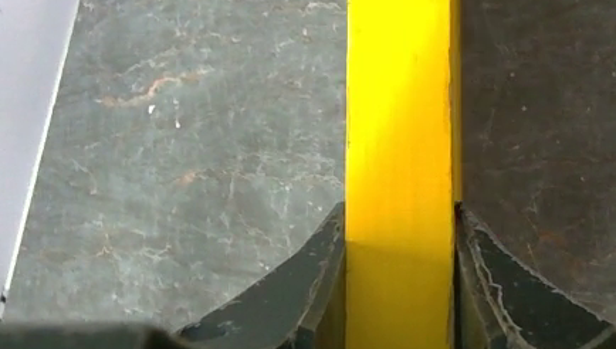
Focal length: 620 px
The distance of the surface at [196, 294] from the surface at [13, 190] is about 407 mm.
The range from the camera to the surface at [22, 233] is 821 mm.
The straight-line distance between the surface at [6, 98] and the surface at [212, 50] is 365 mm.
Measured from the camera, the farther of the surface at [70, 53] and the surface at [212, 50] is the surface at [70, 53].
